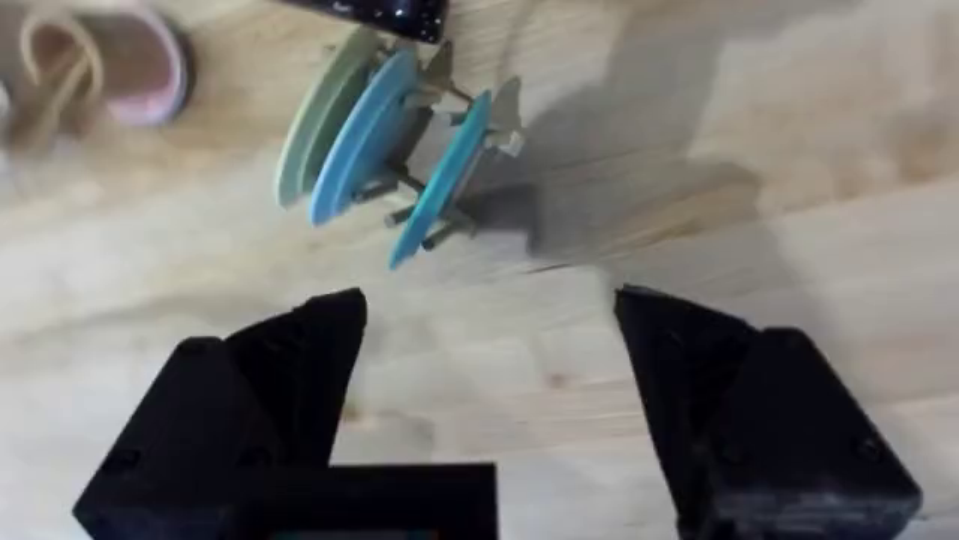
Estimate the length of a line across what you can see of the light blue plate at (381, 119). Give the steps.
True span ≈ 10.5 cm
Opposite edges: (314, 224), (417, 60)
Span in the image = √((417 − 314)² + (224 − 60)²) = 194 px
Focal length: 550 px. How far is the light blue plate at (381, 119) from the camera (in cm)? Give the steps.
Depth = focal length × true span ÷ span in the image = 550 × 10.5 ÷ 194 = 29.8 cm
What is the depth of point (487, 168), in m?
0.37
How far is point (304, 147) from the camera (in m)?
0.27
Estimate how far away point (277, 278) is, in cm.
42.6
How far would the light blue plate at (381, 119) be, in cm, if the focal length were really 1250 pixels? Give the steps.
Depth = focal length × true span ÷ span in the image = 1250 × 10.5 ÷ 194 = 67.7 cm
